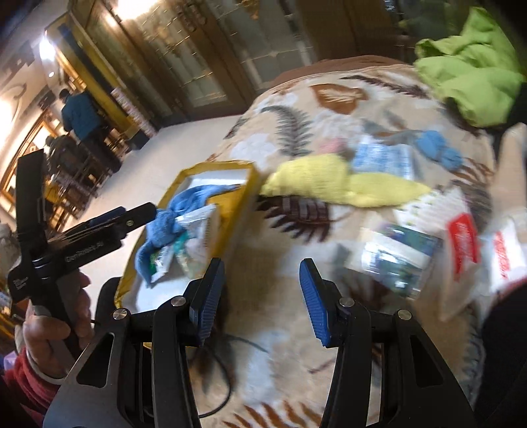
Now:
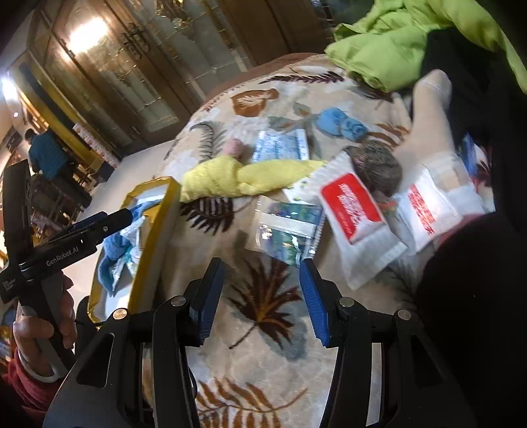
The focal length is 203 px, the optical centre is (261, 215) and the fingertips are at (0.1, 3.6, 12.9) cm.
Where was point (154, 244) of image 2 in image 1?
[226, 239]
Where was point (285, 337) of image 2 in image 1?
[375, 364]
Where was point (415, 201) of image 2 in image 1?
[499, 248]
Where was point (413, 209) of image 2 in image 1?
[495, 254]
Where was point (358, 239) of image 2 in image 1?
[462, 277]
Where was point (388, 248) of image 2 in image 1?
[474, 287]
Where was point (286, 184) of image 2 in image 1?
[396, 203]
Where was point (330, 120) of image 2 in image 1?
[432, 144]
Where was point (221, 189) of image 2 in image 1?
[325, 193]
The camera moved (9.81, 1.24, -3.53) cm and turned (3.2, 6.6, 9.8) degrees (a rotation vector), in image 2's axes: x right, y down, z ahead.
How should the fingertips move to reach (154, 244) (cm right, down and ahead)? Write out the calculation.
In image 1: (226, 239)
Lens distortion: too large to triangulate
Depth by eye ≈ 27.2 cm
Right of the camera ≈ -16.1 cm
Down from the camera ≈ 4.3 cm
Offset = (right, down, depth) - fingertips = (-16.1, 4.3, 27.2) - (0.1, 3.6, 12.9) = (-16.2, 0.7, 14.3) cm
Between the fingers? no
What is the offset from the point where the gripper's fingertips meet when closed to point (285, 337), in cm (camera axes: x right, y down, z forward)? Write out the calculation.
In image 1: (375, 364)
Lens distortion: too large to triangulate
Depth by eye ≈ 17.7 cm
Right of the camera ≈ 2.3 cm
Down from the camera ≈ 12.4 cm
Offset = (right, down, depth) - fingertips = (2.3, 12.4, 17.7) - (0.1, 3.6, 12.9) = (2.2, 8.8, 4.8) cm
Between the fingers? no
